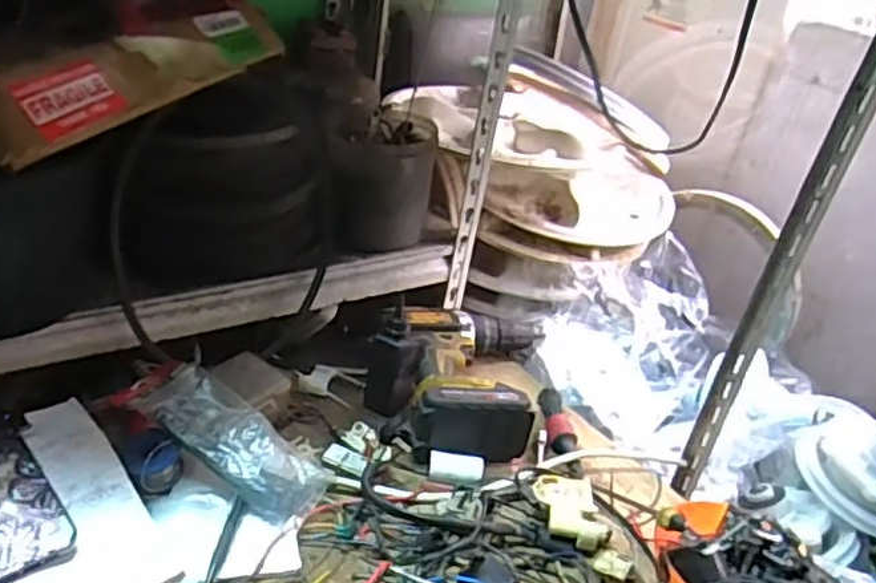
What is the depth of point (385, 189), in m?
0.88
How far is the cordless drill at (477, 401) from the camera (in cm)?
84.5
